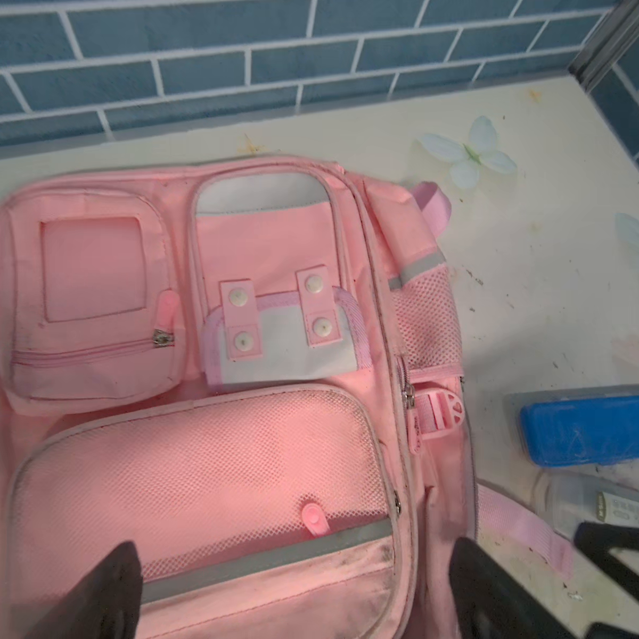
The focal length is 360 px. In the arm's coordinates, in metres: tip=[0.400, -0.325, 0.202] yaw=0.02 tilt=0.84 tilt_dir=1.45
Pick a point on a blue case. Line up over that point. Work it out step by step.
Blue case: at (601, 429)
Spot straight below the gripper: (252, 521)
Offset right in the picture ≈ 0.299 m
Offset up in the picture ≈ 0.061 m
Picture right, in the arm's axes = (cos(yaw), sin(yaw)) = (cos(0.02), sin(0.02)) = (1.000, 0.020)
Picture up, in the arm's axes = (-sin(yaw), cos(yaw)) = (-0.020, 1.000)
Move = offset right · picture right + offset up · picture up = 0.299 · (1.000, 0.020) + 0.061 · (-0.020, 1.000) = (0.298, 0.067) m
Target = tip + move = (0.400, -0.325) + (0.298, 0.067) = (0.698, -0.258) m
Distance to move = √(0.298² + 0.067²) = 0.305 m
Lined up to begin with (within 0.02 m)? 0.305 ≥ 0.02, so no
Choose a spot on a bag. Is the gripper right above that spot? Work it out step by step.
Bag: at (168, 367)
Spot straight below the gripper: (252, 521)
Offset right in the picture ≈ -0.061 m
Offset up in the picture ≈ 0.091 m
Picture right, in the arm's axes = (cos(yaw), sin(yaw)) = (cos(0.02), sin(0.02)) = (1.000, 0.020)
Picture up, in the arm's axes = (-sin(yaw), cos(yaw)) = (-0.020, 1.000)
Move = offset right · picture right + offset up · picture up = -0.061 · (1.000, 0.020) + 0.091 · (-0.020, 1.000) = (-0.063, 0.090) m
Target = tip + move = (0.400, -0.325) + (-0.063, 0.090) = (0.337, -0.235) m
Distance to move = √((-0.063)² + 0.090²) = 0.110 m
Lined up (within 0.02 m)? 0.110 ≥ 0.02, so no
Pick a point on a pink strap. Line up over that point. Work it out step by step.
Pink strap: at (427, 194)
Spot straight below the gripper: (252, 521)
Offset right in the picture ≈ 0.151 m
Offset up in the picture ≈ 0.254 m
Picture right, in the arm's axes = (cos(yaw), sin(yaw)) = (cos(0.02), sin(0.02)) = (1.000, 0.020)
Picture up, in the arm's axes = (-sin(yaw), cos(yaw)) = (-0.020, 1.000)
Move = offset right · picture right + offset up · picture up = 0.151 · (1.000, 0.020) + 0.254 · (-0.020, 1.000) = (0.146, 0.257) m
Target = tip + move = (0.400, -0.325) + (0.146, 0.257) = (0.546, -0.068) m
Distance to move = √(0.146² + 0.257²) = 0.296 m
Lined up to begin with (within 0.02 m)? 0.296 ≥ 0.02, so no
